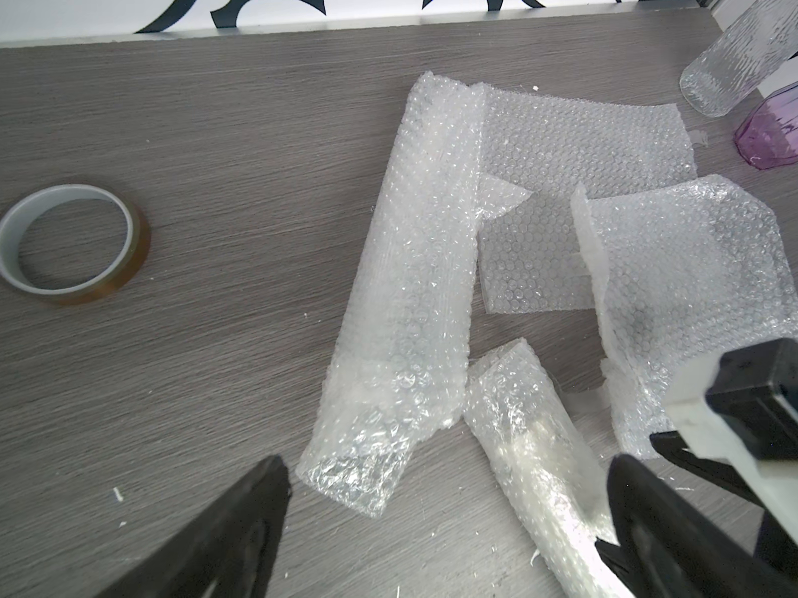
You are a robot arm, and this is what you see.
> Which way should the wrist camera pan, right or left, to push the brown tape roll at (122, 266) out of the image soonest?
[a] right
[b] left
[a]
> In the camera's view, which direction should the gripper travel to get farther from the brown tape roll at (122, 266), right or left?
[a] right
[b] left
[a]
